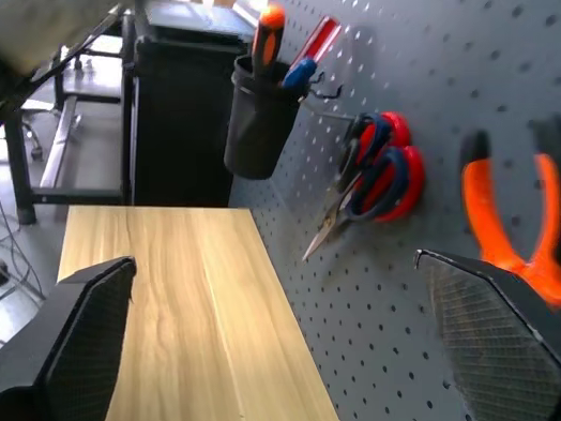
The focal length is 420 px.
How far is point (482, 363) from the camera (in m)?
0.080
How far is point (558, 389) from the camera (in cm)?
6.2
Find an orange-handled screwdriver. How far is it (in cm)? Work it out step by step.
Location: (269, 30)
Endpoints: (259, 75), (275, 4)
Apparent size = √((275 − 259)² + (75 − 4)²) = 73 px
Real size ≈ 6.1 cm
Depth = focal length × real size / apparent size = 420 × 6.1 / 73 = 35.1 cm
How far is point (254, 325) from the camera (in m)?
0.506
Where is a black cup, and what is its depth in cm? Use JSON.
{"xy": [261, 114], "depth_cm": 41.9}
